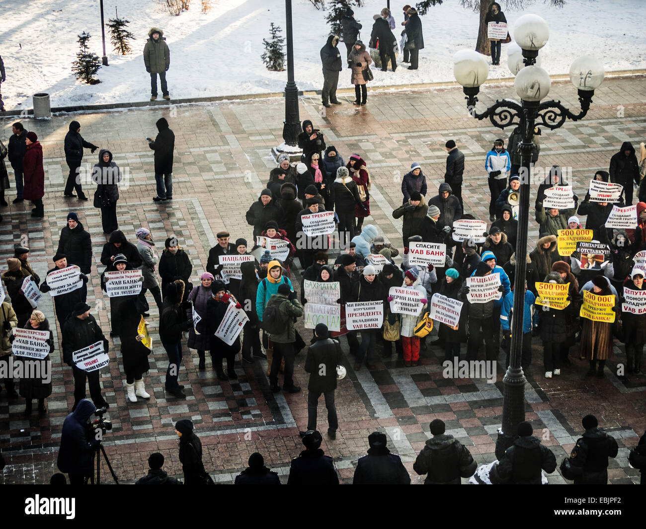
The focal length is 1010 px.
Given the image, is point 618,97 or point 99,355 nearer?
point 99,355

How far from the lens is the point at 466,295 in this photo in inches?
544

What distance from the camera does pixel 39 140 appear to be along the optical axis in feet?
76.6

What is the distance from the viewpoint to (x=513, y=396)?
11359 millimetres

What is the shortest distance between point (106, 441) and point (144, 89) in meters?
15.9

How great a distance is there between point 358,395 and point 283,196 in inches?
174

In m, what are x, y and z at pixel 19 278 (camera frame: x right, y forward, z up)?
(-4.14, 13.83, -0.19)

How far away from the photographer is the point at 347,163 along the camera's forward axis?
19.9 m

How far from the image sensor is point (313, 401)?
1249cm

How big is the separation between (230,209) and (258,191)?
42.9 inches

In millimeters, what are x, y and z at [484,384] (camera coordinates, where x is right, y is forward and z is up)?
(2211, 13867, -1644)

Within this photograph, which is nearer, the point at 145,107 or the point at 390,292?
the point at 390,292

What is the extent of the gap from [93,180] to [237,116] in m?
7.28

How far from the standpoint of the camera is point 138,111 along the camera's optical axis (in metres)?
25.5

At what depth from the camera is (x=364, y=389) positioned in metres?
13.7

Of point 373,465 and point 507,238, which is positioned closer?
point 373,465

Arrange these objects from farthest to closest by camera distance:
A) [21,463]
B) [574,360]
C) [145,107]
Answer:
[145,107] → [574,360] → [21,463]

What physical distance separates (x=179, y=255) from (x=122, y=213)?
512 centimetres

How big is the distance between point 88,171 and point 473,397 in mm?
11327

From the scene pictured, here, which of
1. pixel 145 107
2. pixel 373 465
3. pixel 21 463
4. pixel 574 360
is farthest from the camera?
pixel 145 107

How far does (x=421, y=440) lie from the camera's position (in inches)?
495

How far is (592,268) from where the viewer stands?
15.1 metres

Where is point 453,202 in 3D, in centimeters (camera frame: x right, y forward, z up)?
(215, 1669, 102)
